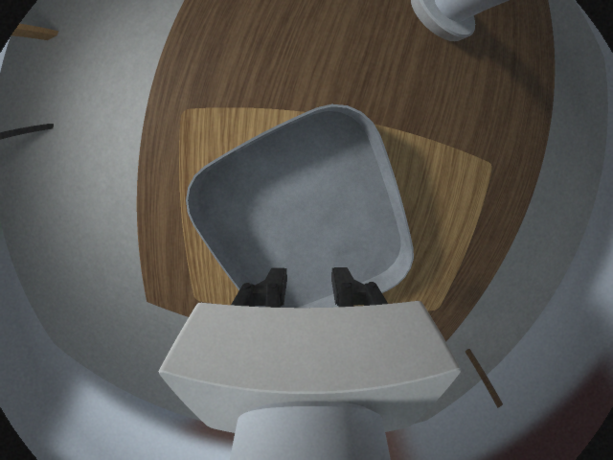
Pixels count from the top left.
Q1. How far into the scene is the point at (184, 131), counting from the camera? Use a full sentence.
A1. From the viewpoint of this photo, the point at (184, 131) is 19.9 centimetres away.

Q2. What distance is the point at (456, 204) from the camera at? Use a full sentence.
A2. The point at (456, 204) appears at a camera distance of 24.8 centimetres.

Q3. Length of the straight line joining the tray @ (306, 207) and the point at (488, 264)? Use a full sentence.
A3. Measured in 3D, the distance from the tray @ (306, 207) to the point at (488, 264) is 34.7 centimetres.

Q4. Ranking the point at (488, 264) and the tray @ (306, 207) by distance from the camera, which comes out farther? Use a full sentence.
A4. In terms of distance to the camera, between the point at (488, 264) and the tray @ (306, 207) the larger belongs to the point at (488, 264).

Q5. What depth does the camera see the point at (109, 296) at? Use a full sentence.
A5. From the lens, the point at (109, 296) is about 134.7 centimetres away.

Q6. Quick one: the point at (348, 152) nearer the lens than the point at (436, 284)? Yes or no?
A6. Yes

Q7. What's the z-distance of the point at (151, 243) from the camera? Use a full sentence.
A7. The camera sees the point at (151, 243) at a depth of 25.3 centimetres.

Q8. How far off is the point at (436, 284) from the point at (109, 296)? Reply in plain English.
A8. Straight-line distance, the point at (109, 296) to the point at (436, 284): 228.7 centimetres.

